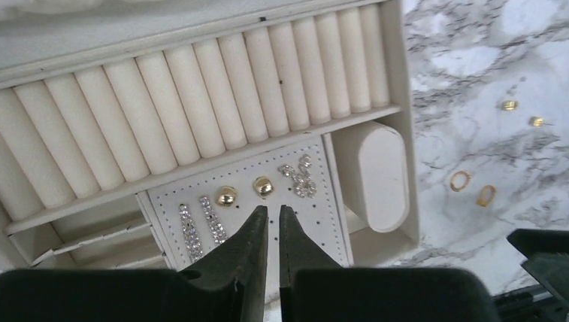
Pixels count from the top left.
* **pixel (412,220) vs pixel (306,65) depth delta:** 3.8 cm.
* **pixel (192,234) → pixel (306,65) length:** 11.4 cm.
* **line length pixel (52,26) to pixel (282,60):** 10.4 cm.
* **pixel (387,7) depth (from camera):** 18.0 cm.
* **pixel (52,26) or pixel (282,60) in front:** Pixel (52,26).
* **true distance pixel (387,7) to pixel (231,214):** 14.4 cm.
